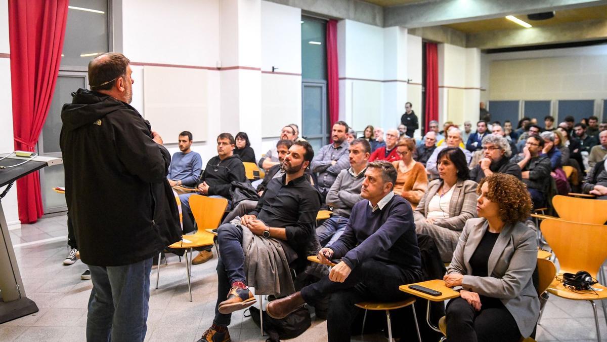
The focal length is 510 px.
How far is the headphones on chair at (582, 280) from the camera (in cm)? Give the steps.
Edge pixels: (562, 281), (597, 281)
Real span ≈ 21.8 cm
Span in pixels = 597 - 562 = 35 px
Depth = focal length · real span / span in pixels = 510 · 21.8 / 35 = 317.7 cm
